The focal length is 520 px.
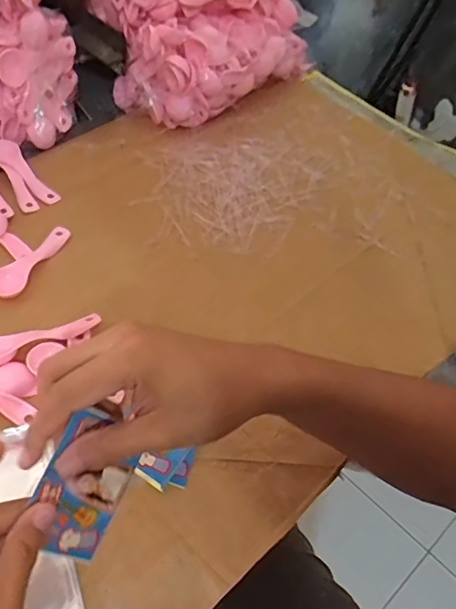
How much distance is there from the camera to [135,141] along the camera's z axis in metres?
0.682

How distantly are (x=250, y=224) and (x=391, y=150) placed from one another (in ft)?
0.883

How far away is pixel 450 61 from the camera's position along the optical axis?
1.097 meters

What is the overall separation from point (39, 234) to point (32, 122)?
0.165m

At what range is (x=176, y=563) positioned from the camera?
1.200 ft

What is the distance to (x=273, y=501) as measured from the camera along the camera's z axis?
0.413m

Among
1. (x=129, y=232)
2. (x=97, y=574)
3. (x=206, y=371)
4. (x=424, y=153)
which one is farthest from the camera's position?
(x=424, y=153)

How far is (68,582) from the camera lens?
33.5cm

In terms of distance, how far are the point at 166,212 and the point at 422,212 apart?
31.3 cm

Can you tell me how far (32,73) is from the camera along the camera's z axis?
0.601 meters

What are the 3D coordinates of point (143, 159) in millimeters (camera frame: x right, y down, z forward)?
(-106, -175, 654)

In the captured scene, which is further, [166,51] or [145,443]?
[166,51]

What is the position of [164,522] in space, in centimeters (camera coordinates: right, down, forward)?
(-4.9, 16.7, 38.2)

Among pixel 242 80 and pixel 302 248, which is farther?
pixel 242 80

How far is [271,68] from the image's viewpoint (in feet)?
2.464

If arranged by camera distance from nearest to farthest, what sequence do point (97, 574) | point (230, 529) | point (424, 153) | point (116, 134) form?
point (97, 574)
point (230, 529)
point (116, 134)
point (424, 153)

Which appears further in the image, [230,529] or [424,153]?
[424,153]

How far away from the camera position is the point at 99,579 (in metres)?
0.348

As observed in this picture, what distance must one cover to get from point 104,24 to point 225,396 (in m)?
0.585

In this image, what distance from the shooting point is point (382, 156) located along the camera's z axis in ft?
2.454

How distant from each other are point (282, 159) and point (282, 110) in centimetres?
12.1

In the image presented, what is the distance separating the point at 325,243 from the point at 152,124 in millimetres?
286

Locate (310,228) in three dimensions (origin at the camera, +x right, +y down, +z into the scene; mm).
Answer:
(91, -84, 628)
